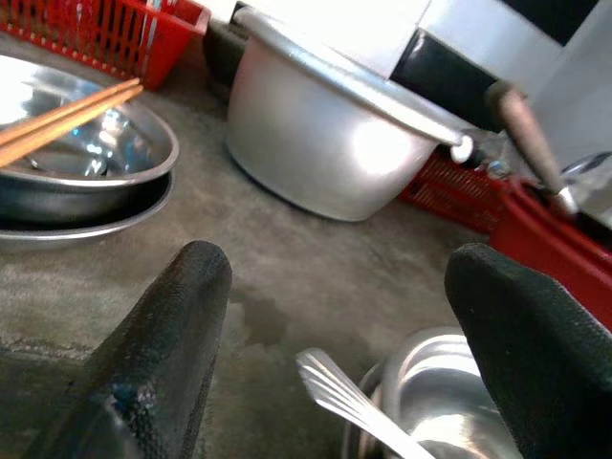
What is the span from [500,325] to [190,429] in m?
0.062

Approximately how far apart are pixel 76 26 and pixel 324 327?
37.2 cm

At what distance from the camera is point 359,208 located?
1.169 feet

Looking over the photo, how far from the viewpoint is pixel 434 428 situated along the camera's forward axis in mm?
170

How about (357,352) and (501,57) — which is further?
(501,57)

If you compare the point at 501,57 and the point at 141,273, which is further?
the point at 501,57

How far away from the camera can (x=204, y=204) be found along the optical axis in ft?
0.927

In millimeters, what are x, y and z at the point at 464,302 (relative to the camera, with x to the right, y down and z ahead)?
(38, 19, 93)

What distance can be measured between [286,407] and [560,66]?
82.5 cm

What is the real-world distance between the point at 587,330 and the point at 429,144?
275 mm

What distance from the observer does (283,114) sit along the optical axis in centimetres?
30.6

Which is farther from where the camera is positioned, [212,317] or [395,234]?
[395,234]

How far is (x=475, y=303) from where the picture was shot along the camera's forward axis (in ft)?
0.287

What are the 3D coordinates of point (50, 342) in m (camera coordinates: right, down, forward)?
(-0.098, 0.046, 0.149)

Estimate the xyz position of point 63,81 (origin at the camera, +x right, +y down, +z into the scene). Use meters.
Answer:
(-0.149, -0.088, 0.240)

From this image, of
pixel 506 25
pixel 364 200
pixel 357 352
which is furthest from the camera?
pixel 506 25

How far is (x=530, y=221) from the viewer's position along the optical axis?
0.345m

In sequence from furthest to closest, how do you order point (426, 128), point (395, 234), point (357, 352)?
1. point (395, 234)
2. point (426, 128)
3. point (357, 352)

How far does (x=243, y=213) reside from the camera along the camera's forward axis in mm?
298

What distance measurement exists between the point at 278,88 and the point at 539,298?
26.6 centimetres

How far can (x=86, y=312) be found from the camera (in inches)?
6.54

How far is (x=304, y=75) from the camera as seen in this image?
0.282 meters

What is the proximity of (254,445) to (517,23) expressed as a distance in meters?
0.779
